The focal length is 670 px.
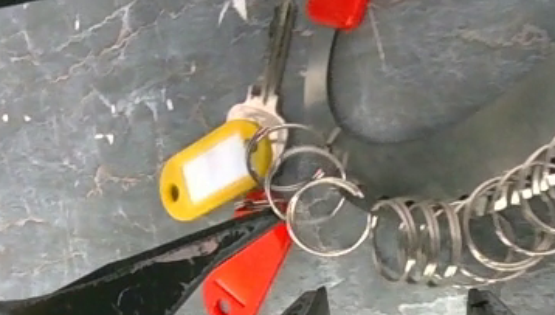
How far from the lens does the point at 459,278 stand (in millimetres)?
168

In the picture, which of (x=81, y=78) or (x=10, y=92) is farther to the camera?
(x=10, y=92)

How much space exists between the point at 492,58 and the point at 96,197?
15.6cm

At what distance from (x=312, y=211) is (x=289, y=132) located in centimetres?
2.5

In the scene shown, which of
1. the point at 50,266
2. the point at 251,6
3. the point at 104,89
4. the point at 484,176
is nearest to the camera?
the point at 484,176

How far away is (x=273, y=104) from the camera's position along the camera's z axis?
208 millimetres

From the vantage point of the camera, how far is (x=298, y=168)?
0.204m

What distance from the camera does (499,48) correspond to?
0.165 m

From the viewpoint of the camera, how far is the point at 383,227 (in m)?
0.186

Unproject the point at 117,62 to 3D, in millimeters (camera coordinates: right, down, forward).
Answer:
(-54, -32, 251)

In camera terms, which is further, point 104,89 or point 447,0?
point 104,89

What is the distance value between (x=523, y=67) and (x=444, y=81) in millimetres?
22

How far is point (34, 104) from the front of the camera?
279 mm

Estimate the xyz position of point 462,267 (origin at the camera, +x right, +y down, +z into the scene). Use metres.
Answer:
(0.048, 0.028, 0.168)

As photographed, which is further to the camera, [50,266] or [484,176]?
[50,266]

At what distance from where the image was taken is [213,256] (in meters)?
0.165

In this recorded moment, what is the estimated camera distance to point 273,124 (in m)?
0.208

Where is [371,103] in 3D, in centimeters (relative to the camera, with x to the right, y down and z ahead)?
(2.7, -1.5, 18.8)

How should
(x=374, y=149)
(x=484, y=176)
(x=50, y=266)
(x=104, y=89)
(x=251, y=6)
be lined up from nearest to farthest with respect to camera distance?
(x=484, y=176) < (x=374, y=149) < (x=251, y=6) < (x=104, y=89) < (x=50, y=266)

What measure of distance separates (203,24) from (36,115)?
0.296 feet

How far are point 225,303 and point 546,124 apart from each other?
0.116m

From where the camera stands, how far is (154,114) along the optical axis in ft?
0.788

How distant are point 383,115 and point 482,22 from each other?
3.7cm
